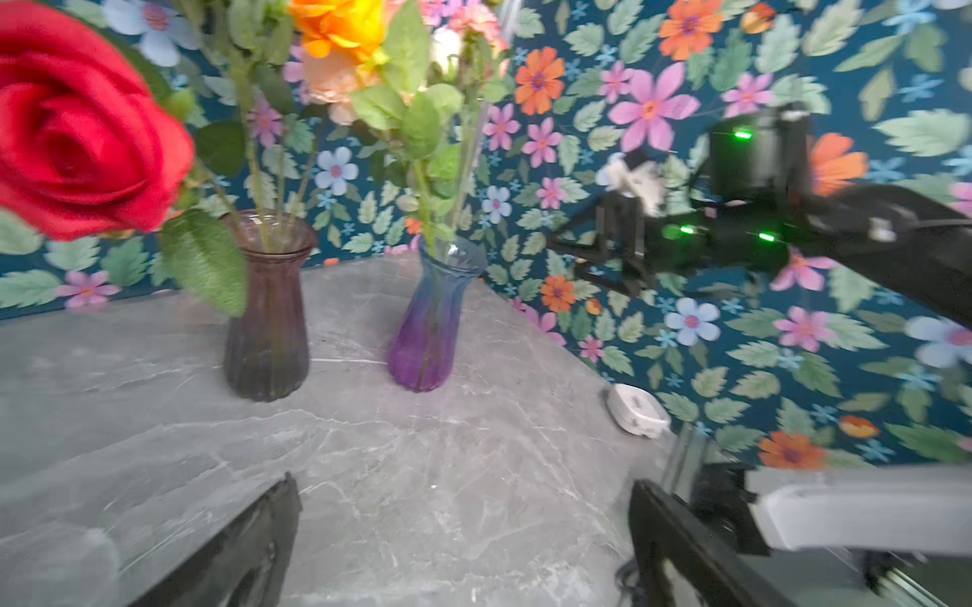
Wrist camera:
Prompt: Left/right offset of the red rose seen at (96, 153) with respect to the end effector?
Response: Probably 0.119 m to the left.

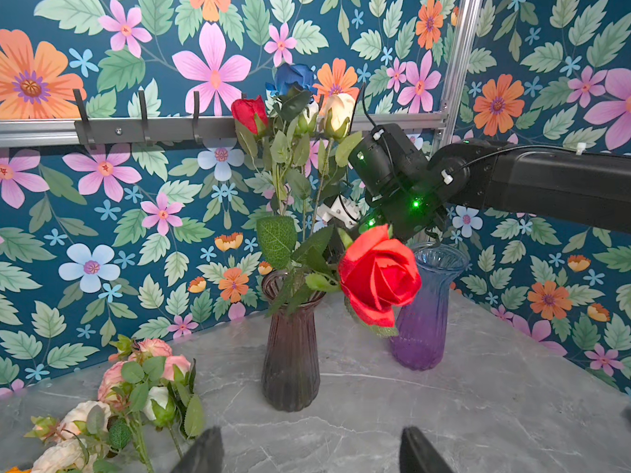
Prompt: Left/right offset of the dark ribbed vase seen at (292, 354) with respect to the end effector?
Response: Probably 0.038 m to the left.

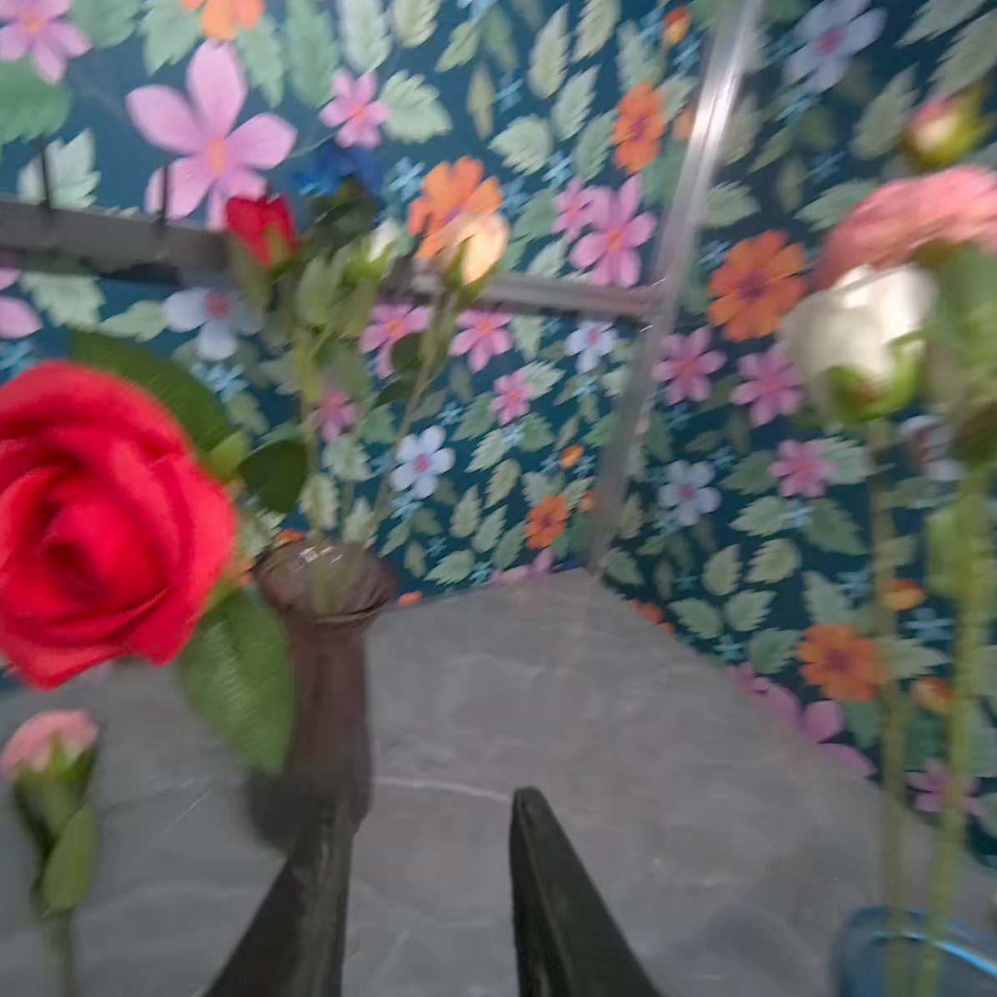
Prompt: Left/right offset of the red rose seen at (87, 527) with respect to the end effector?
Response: Probably 0.073 m to the left.

